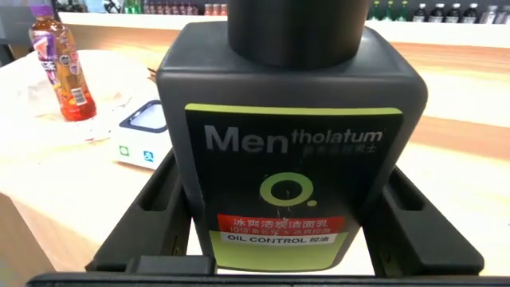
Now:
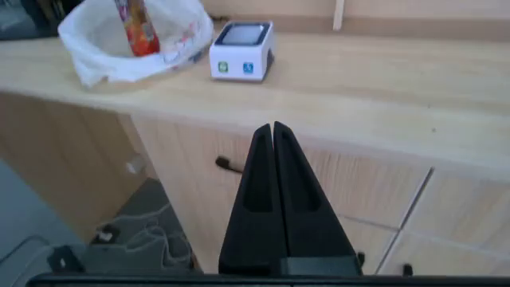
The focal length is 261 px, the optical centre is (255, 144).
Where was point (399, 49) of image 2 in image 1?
hidden
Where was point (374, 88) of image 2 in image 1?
hidden
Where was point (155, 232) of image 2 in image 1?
out of view
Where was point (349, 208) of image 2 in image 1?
out of view
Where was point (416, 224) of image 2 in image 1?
out of view
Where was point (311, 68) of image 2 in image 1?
hidden
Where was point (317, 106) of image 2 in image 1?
hidden
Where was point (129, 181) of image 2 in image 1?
hidden
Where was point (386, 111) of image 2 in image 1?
hidden
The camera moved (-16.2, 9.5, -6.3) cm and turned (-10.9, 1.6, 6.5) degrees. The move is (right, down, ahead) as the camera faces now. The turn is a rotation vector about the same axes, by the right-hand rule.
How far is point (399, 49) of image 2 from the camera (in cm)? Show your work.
Match in image 1: hidden, so can't triangulate
Depth by eye ≈ 50.6 cm
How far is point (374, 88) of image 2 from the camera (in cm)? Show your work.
Match in image 1: hidden, so can't triangulate
Depth by eye ≈ 41.6 cm
